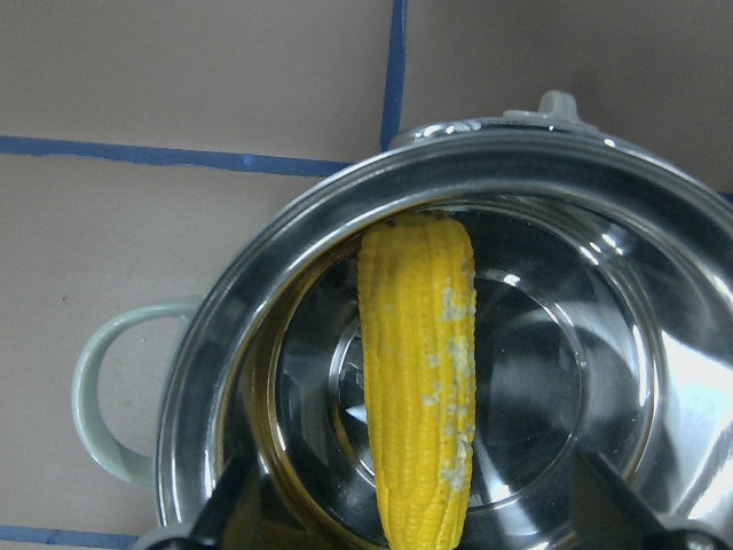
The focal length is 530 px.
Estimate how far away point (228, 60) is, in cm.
29.5
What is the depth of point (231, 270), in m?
0.173
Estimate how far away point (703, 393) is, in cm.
22.9
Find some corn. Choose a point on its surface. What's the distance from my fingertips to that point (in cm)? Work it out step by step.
Where the fingertips would meet: at (410, 467), depth ≈ 16.0 cm
Corn: at (416, 257), depth ≈ 21.2 cm
Ahead = object depth − fingertip depth = 21.2 − 16.0 = 5.2 cm
Right of the fingertips ≈ 0.6 cm
Down from the fingertips ≈ -6.5 cm
Distance = √(ahead² + right² + down²) = √(5.2² + 0.6² + (-6.5)²) = 8.3 cm
